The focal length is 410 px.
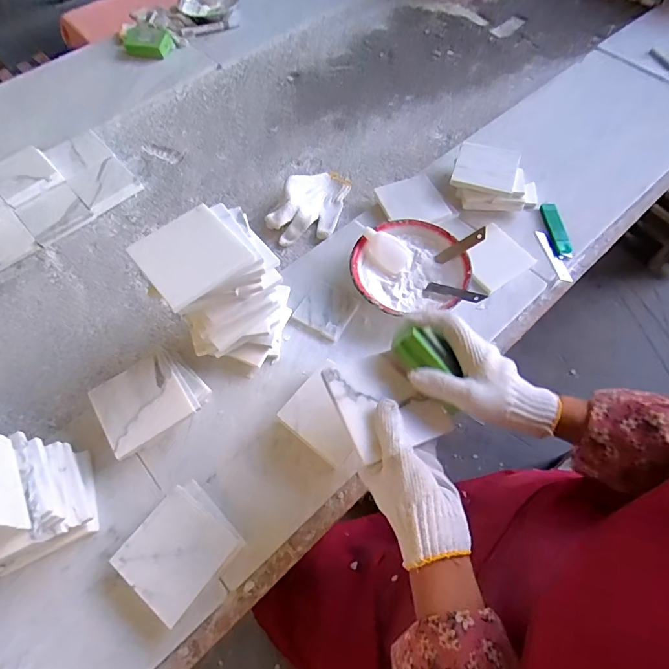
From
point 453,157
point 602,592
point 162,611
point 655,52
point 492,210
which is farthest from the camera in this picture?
point 655,52

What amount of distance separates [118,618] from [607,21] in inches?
60.04

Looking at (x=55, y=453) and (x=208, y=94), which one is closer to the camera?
(x=55, y=453)

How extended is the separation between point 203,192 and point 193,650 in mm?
708

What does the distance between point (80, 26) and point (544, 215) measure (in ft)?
5.61

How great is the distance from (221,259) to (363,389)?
0.20 meters

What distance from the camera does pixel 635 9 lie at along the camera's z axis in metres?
1.03

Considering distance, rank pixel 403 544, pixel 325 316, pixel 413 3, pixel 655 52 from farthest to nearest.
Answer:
1. pixel 413 3
2. pixel 655 52
3. pixel 325 316
4. pixel 403 544

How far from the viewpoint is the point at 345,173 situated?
0.80 m

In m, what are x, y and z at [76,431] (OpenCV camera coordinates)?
(-0.349, 0.131, 0.554)

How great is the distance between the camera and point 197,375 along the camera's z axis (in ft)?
1.87

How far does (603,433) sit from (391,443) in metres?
0.19

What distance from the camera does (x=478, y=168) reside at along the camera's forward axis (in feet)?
2.27

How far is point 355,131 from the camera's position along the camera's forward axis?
861mm

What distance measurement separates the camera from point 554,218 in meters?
0.69

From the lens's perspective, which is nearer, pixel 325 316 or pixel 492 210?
pixel 325 316

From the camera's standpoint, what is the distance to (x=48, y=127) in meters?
0.86

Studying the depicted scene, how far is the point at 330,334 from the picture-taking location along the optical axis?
60.0 centimetres

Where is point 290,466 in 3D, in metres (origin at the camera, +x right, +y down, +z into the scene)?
(-0.057, 0.169, 0.525)

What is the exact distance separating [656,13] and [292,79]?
85.2 centimetres

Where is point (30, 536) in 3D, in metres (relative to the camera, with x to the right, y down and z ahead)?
(-0.286, 0.190, 0.386)

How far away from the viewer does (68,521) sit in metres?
0.44

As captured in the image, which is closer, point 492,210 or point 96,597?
point 96,597
